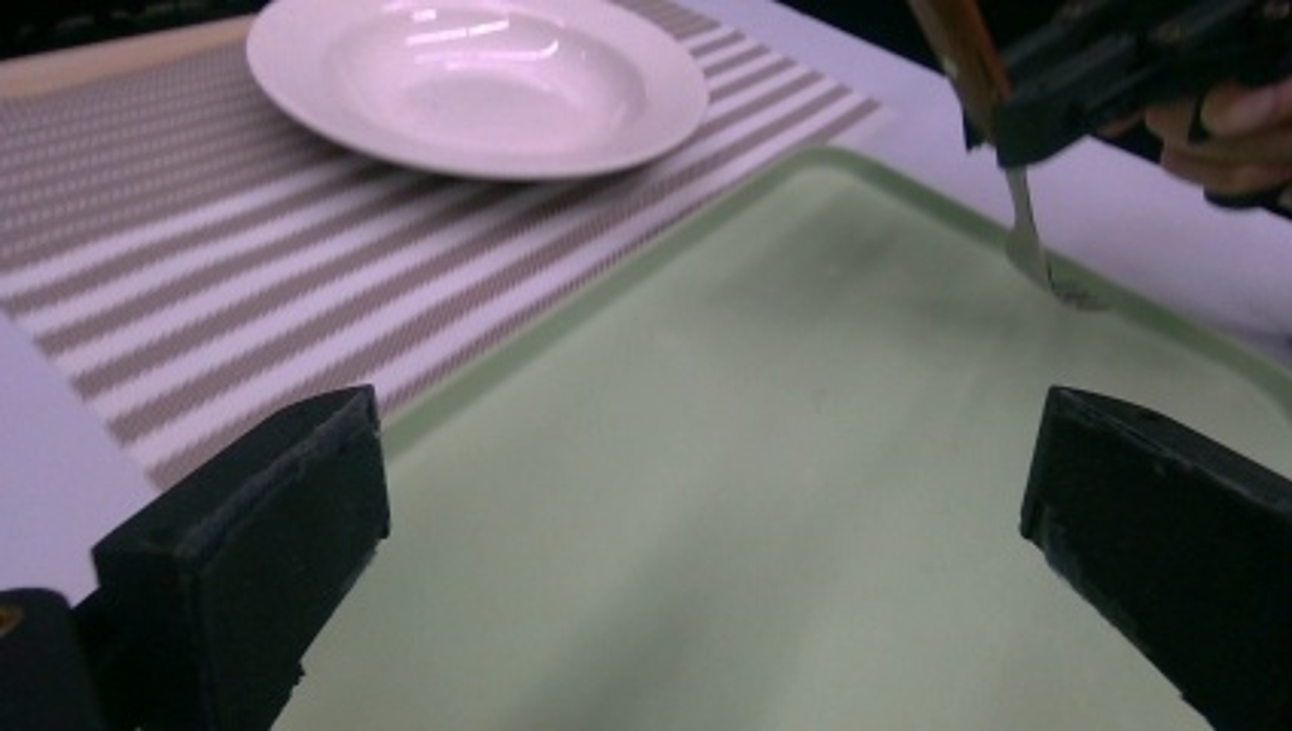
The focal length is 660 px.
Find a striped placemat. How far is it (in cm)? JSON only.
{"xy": [245, 269], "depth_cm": 24.1}
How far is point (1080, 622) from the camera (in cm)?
20.1
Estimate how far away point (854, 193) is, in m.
0.350
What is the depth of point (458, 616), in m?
0.170
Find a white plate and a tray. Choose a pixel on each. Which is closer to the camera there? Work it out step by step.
White plate: pixel (513, 89), depth ~ 35.5 cm
Tray: pixel (705, 546), depth ~ 19.6 cm
Compare the depths: 19.6 < 35.5
Closer to the camera: tray
